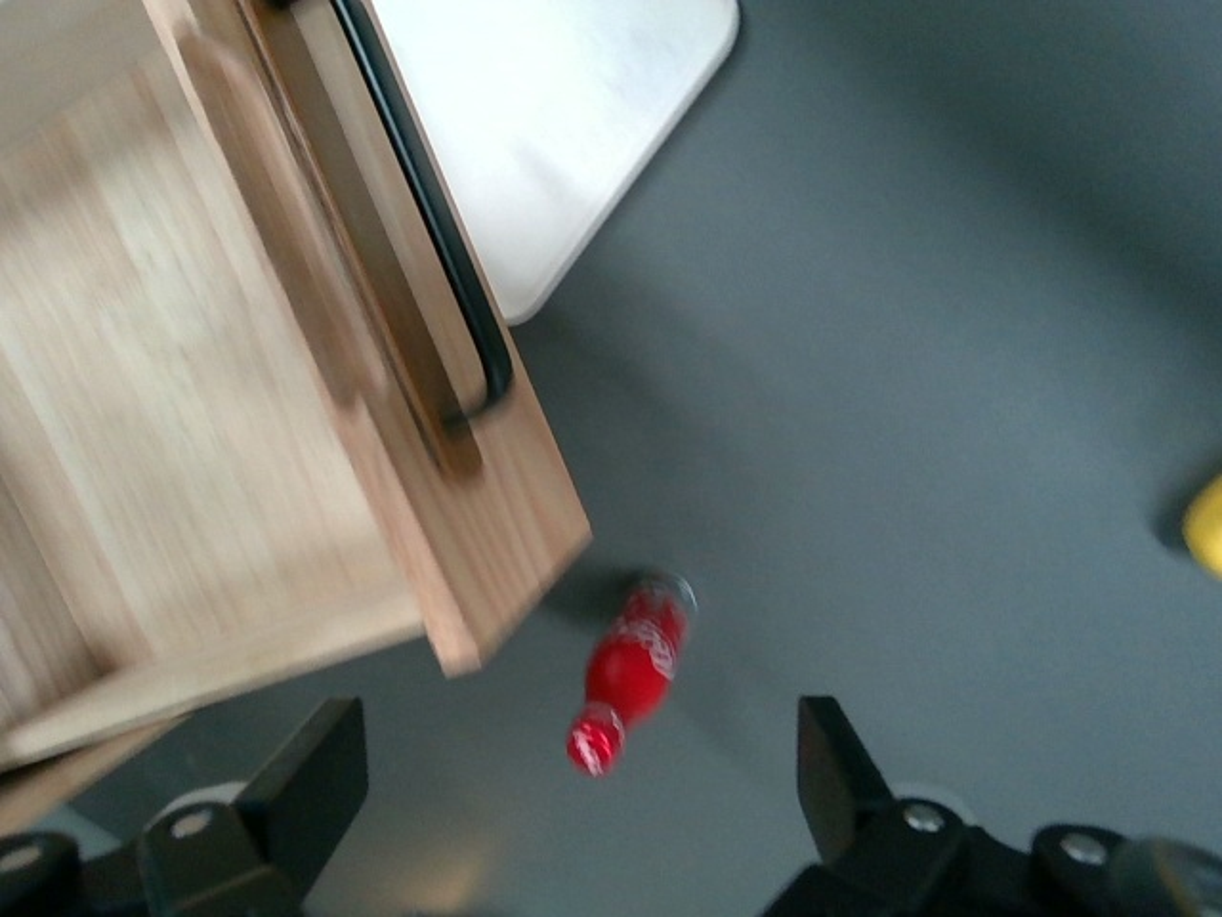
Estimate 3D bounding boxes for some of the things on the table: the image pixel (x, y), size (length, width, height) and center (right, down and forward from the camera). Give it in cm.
- red soda bottle: [631, 671], [4.7, 3.6, 18.9], [1.9, 12.6, 47.5] cm

